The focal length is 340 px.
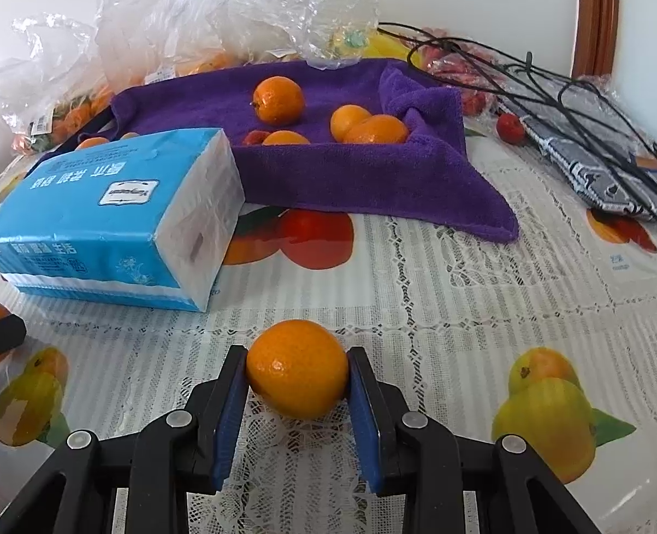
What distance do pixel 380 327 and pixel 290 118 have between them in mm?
193

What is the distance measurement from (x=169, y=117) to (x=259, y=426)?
0.339 meters

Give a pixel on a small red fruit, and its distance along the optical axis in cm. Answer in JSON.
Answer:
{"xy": [509, 128], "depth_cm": 24.5}

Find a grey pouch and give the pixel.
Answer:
(602, 172)

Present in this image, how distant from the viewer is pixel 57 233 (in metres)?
0.112

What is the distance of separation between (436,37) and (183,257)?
407mm

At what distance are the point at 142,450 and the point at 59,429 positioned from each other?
0.321 ft

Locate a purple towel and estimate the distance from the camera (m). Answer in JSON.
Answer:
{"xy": [345, 172], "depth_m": 0.176}

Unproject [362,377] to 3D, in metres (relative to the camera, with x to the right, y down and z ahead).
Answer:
(0.011, 0.033, 0.096)

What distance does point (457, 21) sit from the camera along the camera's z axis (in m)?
0.379

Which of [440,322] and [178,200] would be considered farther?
[440,322]

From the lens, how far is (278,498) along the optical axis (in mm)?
93

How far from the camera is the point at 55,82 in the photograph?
0.835 ft

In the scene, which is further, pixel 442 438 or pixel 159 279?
pixel 159 279

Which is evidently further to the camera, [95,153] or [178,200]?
[95,153]

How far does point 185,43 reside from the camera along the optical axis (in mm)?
305

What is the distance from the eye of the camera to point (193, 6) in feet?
0.868

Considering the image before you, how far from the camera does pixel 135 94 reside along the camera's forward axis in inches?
12.81

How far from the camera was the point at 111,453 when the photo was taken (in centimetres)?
6.1

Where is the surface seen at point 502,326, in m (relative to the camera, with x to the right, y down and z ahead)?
(0.080, 0.026, 0.138)
